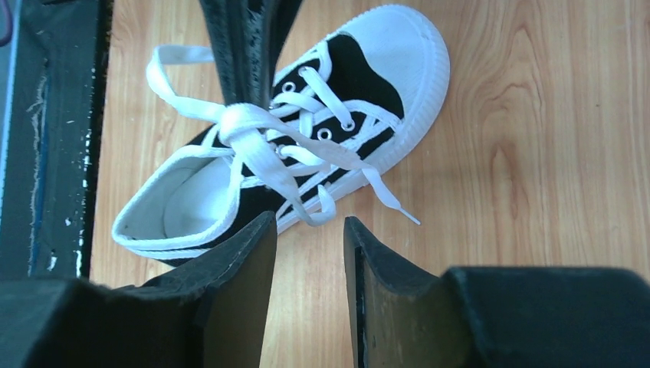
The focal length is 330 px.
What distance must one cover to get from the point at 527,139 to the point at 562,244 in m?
0.068

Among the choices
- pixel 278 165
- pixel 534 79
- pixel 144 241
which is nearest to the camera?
pixel 278 165

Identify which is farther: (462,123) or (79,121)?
(79,121)

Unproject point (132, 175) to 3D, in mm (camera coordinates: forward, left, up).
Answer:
(312, 181, 7)

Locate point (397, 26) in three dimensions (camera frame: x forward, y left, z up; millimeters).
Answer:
(206, -48, 98)

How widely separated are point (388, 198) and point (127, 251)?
24.5 centimetres

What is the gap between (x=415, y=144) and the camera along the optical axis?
0.736 feet

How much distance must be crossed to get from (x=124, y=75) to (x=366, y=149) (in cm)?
27.3

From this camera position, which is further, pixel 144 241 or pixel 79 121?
pixel 79 121

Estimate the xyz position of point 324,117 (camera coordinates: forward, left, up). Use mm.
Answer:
(202, -2, 40)

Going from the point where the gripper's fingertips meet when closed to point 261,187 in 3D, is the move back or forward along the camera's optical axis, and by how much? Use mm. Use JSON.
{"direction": "forward", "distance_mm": 39}

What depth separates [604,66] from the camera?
20.4 cm

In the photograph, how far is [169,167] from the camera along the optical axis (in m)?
0.204

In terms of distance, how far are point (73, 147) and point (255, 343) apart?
34.5 cm

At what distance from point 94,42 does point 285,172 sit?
1.173 feet

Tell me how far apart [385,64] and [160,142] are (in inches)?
8.56

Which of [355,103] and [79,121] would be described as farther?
[79,121]

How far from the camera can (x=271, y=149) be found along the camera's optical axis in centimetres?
10.7

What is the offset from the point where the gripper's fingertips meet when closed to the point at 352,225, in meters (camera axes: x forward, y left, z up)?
(-0.022, -0.018, 0.001)

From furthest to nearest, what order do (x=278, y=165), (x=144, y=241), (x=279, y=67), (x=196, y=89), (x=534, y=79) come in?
(x=196, y=89) → (x=279, y=67) → (x=534, y=79) → (x=144, y=241) → (x=278, y=165)

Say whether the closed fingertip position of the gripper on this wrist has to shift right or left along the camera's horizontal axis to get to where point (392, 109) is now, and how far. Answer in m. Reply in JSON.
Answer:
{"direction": "right", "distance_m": 0.050}

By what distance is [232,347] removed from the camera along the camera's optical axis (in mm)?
81

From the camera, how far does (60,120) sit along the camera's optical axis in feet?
1.144

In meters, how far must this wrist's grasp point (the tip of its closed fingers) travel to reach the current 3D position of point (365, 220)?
0.099

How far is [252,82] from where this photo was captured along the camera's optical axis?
10.1 centimetres

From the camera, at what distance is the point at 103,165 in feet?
1.061

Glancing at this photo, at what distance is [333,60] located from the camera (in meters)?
0.212
